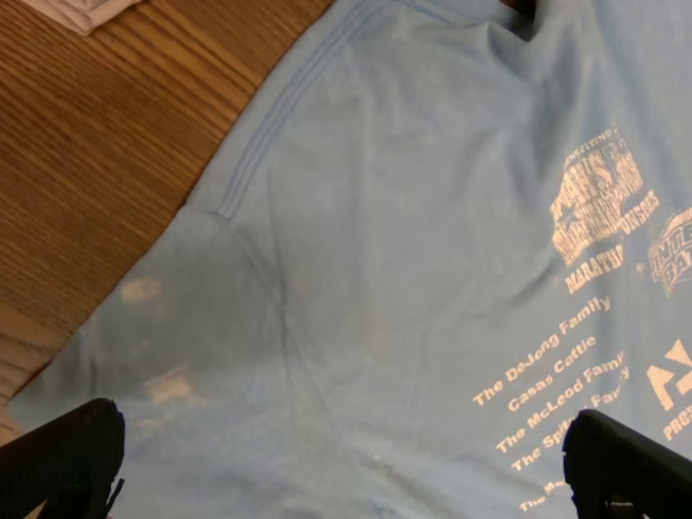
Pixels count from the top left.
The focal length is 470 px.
Input: A hand reaching in from which edge of the photo is less likely to knock the T-shirt seen at 479,250, right or left?
Output: left
Input: If you had to point to where the T-shirt seen at 479,250 isn't, would you point left or right of centre?
Output: left
Input: If the fabric seen at 84,22 slid sideways at a constant speed, which way, left or right, would get it out of the photo later?
Output: right
